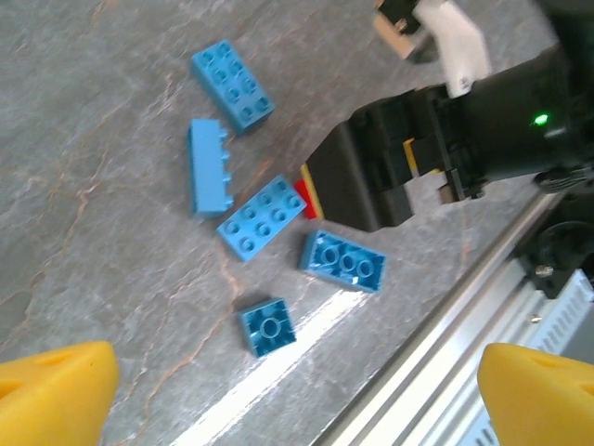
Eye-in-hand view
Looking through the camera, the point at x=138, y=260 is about 24.7 centimeters away.
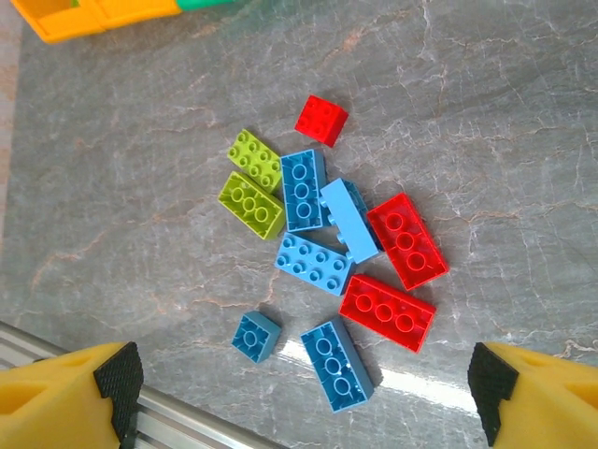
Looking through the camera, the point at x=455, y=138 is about 26.9 centimeters away.
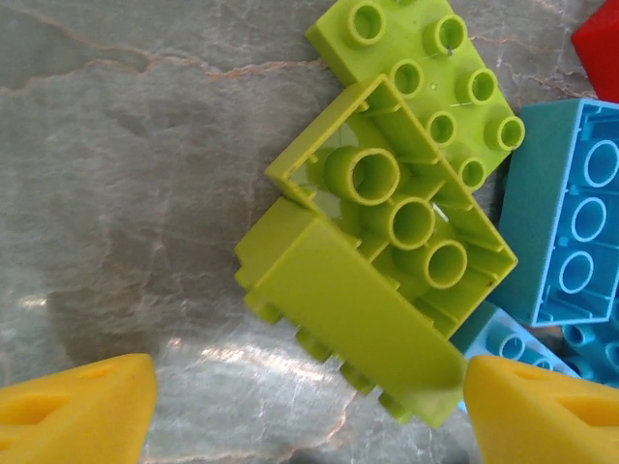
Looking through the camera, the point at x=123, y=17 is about 8.4 centimeters away.
